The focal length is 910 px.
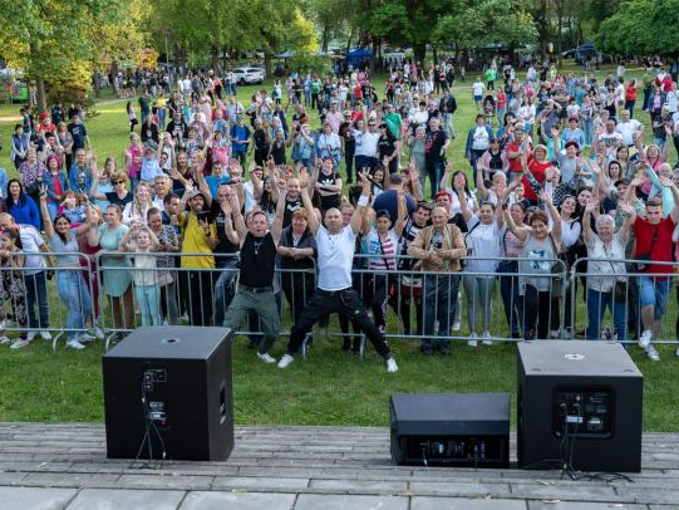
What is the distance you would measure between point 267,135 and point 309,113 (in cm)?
1634

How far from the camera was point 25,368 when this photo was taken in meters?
10.0

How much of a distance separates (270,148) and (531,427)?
14.8 metres

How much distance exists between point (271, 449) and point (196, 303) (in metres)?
3.83

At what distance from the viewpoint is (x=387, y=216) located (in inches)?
401

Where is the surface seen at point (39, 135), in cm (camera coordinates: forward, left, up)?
(2110, 699, 279)

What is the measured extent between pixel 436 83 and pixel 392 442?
129 ft

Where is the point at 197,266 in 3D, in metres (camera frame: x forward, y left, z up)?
(10.48, 1.64, -0.14)

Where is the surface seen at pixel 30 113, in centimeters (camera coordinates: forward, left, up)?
(3404, 1160, 531)

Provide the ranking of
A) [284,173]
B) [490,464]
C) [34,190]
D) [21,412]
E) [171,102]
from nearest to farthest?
[490,464]
[21,412]
[284,173]
[34,190]
[171,102]

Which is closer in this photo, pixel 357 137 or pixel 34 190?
pixel 34 190

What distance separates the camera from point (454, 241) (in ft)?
32.6

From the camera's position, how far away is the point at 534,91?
3201cm

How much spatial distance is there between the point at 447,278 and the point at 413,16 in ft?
170

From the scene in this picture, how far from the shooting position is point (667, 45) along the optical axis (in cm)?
4250

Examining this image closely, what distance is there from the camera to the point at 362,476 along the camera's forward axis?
5.65 meters

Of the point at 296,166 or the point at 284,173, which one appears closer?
the point at 284,173

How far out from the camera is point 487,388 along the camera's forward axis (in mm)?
9141

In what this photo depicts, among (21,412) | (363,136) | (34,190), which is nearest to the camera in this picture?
(21,412)

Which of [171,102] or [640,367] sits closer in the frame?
[640,367]

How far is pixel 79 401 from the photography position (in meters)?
9.08

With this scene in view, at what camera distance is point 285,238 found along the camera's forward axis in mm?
10166

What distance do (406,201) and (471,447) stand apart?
5.66m
